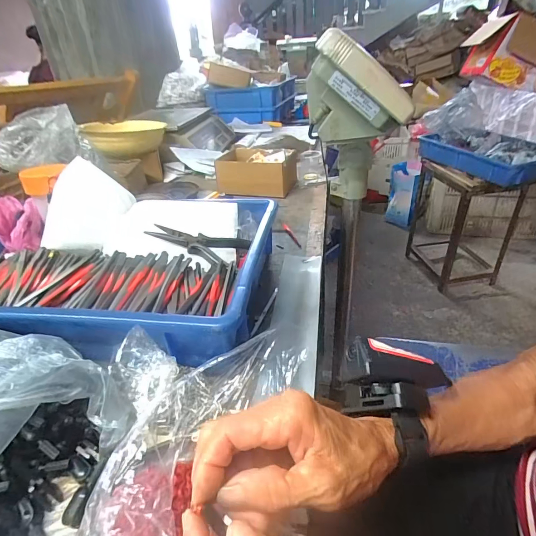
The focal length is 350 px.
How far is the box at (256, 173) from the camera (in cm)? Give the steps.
Edges: (215, 170), (296, 174)
Actual size ≈ 17.3 cm
Size in the image = sqrt((296 - 215)^2 + (174 - 170)^2) = 81 px
Depth = focal length * actual size / size in the image = 350 * 17.3 / 81 = 74.8 cm
